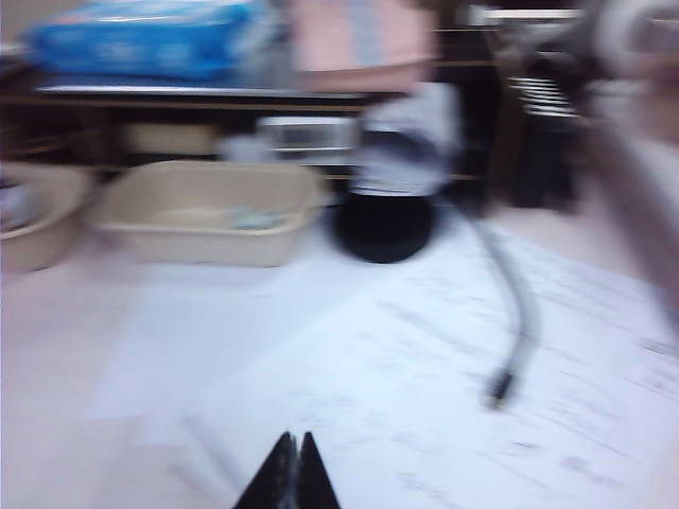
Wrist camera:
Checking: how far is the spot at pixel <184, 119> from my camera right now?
Around 46.0 centimeters
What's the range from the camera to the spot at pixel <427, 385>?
Around 30.7 centimeters
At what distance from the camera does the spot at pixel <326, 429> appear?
Around 28.3 centimeters
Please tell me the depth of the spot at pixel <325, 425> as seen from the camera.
Around 28.5 centimeters
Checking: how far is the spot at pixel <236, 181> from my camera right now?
Around 45.5 centimeters
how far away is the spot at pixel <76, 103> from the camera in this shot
Around 43.1 centimeters
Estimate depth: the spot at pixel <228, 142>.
Around 46.3 centimeters
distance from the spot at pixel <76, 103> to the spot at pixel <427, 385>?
Around 38.4 centimeters
